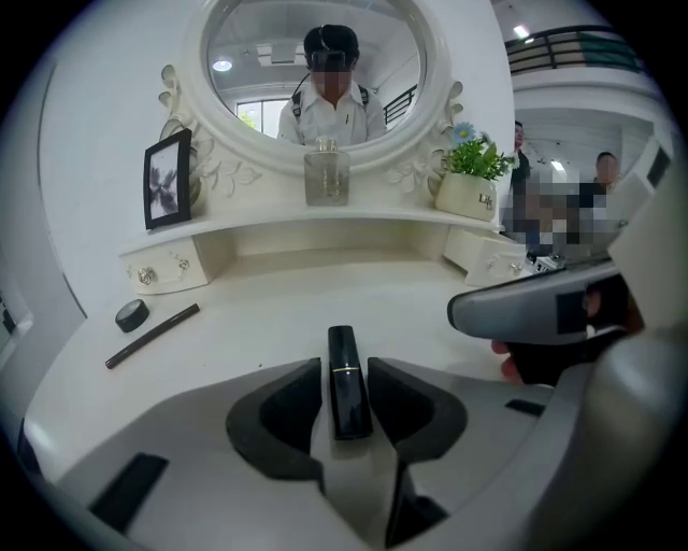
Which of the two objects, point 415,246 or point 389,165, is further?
point 415,246

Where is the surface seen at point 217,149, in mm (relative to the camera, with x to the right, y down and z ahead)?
(-211, -217, 192)

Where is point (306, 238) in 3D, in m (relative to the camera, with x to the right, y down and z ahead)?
(-0.068, -0.075, 0.309)

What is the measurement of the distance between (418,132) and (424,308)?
1.081ft

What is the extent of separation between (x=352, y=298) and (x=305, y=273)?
8.6 cm

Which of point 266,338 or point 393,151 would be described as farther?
point 393,151

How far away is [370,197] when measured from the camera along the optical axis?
0.299 m

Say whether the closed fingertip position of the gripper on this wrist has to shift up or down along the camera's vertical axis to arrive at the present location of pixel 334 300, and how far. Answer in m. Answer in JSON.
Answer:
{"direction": "up", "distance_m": 0.025}

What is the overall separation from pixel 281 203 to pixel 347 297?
0.211m

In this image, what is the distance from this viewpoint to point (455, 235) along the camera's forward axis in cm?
24.4

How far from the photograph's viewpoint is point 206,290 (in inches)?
7.49

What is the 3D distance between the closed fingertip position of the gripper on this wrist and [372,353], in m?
0.025

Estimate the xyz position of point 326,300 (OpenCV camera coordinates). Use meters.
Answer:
(-0.018, 0.028, 0.184)

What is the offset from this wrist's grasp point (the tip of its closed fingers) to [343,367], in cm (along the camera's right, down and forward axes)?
(-0.7, 0.7, -1.1)

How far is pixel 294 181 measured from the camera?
0.845 feet

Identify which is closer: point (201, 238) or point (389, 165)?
point (201, 238)

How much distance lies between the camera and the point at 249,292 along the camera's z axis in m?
0.193

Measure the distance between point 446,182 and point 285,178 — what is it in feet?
1.002

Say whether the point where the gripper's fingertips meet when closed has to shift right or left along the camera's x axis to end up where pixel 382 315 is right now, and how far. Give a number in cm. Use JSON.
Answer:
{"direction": "right", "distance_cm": 3.4}

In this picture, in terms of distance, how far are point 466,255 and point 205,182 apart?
0.461 m

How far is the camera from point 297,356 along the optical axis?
0.121m

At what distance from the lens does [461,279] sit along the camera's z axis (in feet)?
0.761

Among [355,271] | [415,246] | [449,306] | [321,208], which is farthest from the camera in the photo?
[415,246]

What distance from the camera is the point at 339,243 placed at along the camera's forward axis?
0.329 m

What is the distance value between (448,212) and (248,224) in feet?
1.110

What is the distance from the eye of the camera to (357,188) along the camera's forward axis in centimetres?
28.5

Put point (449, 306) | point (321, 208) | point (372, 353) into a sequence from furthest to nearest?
point (321, 208) > point (372, 353) > point (449, 306)
